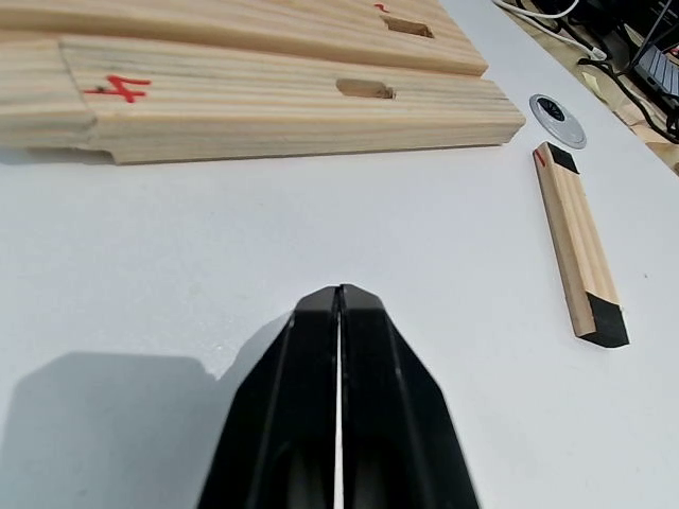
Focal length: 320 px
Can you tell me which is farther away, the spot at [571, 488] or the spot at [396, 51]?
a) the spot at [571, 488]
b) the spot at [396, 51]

b

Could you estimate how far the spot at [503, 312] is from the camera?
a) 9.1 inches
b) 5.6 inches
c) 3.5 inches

b

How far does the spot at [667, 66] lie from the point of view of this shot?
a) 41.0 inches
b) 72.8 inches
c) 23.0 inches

c

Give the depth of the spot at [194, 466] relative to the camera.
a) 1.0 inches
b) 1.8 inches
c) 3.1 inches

c

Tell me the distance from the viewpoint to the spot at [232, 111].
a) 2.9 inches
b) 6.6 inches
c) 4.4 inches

c

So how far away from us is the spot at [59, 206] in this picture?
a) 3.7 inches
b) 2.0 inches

a

